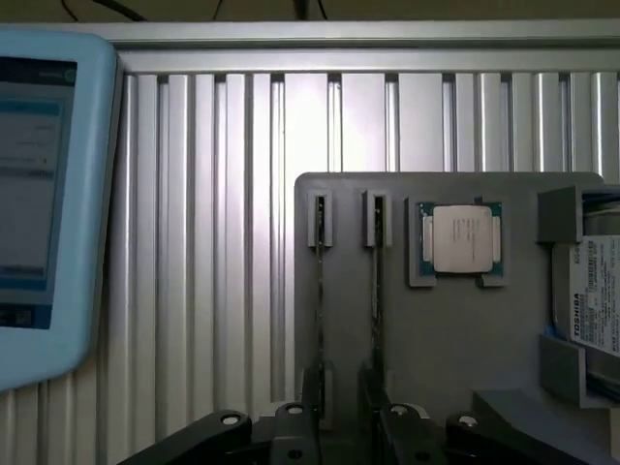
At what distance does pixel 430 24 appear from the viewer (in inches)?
10.37

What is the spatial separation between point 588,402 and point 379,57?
249 mm

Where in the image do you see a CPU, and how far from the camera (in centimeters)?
[460, 239], 24.0 centimeters

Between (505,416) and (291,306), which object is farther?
(291,306)

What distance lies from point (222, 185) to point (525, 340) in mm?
229

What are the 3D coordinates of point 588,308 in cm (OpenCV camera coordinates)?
(15.7, 4.0, 21.2)

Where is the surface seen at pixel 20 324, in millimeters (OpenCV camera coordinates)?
(-172, 52, 225)

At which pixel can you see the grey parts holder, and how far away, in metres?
(436,329), 0.252 metres

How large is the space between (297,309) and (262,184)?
89mm

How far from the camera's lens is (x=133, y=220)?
264mm

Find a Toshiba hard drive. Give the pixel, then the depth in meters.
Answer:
(596,300), 0.206 meters

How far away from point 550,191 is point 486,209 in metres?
0.041

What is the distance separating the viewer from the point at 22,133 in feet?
0.768

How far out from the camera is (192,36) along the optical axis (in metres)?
0.263

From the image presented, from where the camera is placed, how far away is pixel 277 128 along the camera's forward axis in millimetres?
267

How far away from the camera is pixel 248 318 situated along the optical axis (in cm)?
26.3

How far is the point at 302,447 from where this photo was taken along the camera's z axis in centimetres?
8.8

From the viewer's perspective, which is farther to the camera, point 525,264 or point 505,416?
point 525,264

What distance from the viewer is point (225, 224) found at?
0.867ft
